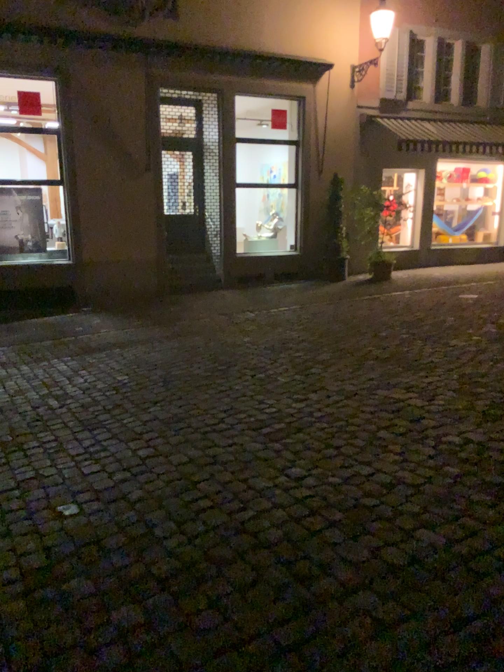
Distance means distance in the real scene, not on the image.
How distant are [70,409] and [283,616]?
310cm

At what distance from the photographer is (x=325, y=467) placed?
3393 millimetres

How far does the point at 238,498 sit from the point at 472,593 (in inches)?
50.7

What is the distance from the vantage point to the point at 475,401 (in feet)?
14.3

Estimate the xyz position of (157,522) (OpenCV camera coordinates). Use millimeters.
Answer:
(-481, 998, 2861)

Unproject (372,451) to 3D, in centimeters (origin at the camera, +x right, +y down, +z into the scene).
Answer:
(78, 79, 357)

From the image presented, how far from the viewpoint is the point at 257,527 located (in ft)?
9.06

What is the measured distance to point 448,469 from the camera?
3.24 m

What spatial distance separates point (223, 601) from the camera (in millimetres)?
2236

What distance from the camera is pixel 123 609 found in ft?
7.36

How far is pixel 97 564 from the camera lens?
2.56 metres

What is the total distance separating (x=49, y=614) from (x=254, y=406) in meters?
2.51

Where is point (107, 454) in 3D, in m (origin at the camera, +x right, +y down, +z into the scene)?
(-0.97, 0.85, 3.76)

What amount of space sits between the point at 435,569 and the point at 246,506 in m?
1.02

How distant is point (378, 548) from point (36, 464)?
90.0 inches

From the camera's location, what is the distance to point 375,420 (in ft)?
13.5

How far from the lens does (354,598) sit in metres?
2.20
